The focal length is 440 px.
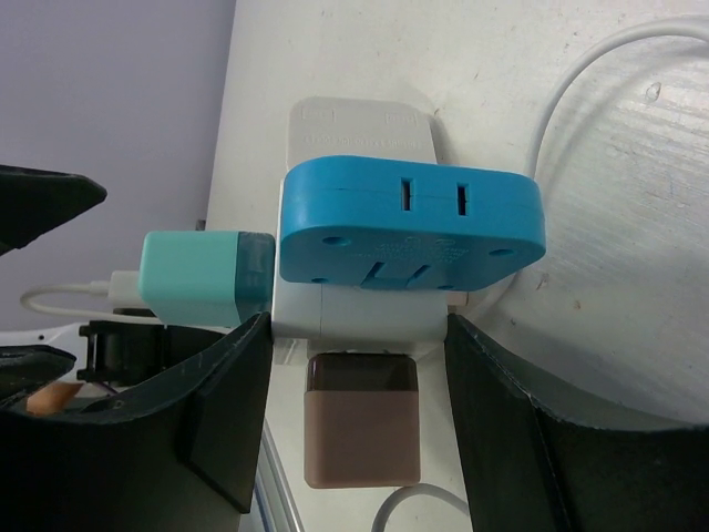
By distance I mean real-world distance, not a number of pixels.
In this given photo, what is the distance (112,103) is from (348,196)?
69.1cm

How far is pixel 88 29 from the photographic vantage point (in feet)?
1.905

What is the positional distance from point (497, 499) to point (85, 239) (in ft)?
2.595

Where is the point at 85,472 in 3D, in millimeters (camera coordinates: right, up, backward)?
(-34, -25, -53)

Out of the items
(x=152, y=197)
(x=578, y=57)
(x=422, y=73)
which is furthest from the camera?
(x=152, y=197)

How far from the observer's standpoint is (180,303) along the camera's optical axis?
149 mm

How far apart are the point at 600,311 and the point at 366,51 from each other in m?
0.219

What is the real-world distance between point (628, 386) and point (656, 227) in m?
0.047

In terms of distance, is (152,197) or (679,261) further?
(152,197)

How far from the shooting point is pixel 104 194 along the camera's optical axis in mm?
185

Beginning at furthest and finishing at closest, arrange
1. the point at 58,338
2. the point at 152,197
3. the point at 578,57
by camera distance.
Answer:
the point at 152,197 → the point at 58,338 → the point at 578,57

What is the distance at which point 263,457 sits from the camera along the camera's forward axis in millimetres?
409

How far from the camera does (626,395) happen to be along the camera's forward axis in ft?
0.421

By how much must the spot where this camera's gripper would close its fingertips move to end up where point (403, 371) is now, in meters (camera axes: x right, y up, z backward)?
(0.016, -0.017, -0.006)

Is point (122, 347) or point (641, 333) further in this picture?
point (122, 347)

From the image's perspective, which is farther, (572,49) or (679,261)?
(572,49)

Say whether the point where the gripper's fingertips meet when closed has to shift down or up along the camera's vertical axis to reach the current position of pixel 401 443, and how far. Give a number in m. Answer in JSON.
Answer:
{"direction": "down", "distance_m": 0.041}

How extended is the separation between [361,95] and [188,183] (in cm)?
54.1

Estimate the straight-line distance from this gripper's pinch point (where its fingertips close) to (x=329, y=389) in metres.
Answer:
0.025

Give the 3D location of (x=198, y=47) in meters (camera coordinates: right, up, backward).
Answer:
(-0.245, 0.336, -0.642)

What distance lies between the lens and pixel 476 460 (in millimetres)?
107

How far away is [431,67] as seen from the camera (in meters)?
0.216

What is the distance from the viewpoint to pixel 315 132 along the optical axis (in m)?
0.177

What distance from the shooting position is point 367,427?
149 mm

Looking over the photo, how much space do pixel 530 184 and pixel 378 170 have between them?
37 millimetres

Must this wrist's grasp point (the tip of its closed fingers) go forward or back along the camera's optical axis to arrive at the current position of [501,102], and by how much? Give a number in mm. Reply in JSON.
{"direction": "forward", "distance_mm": 26}

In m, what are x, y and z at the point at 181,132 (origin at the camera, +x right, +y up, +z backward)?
(-0.290, 0.223, -0.688)
